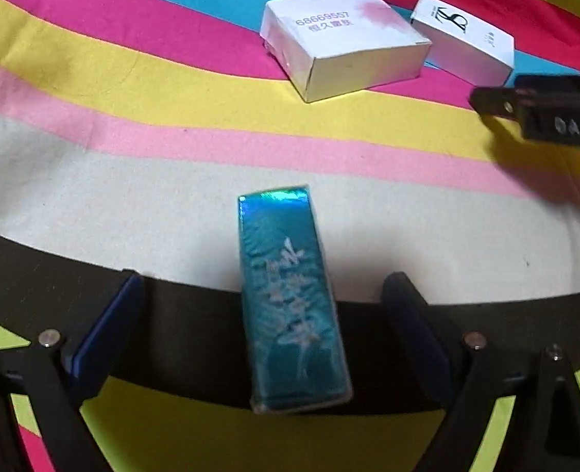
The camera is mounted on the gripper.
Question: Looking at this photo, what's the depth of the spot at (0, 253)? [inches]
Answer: Looks like 4.3 in.

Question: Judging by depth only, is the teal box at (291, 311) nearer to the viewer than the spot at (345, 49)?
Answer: yes

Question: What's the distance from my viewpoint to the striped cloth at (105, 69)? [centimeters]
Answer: 14.1 cm from the camera.

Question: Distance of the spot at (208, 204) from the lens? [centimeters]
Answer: Maybe 13.7 cm.

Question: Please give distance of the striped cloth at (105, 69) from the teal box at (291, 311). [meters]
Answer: ~0.165 m

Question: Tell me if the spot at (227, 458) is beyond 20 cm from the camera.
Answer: no

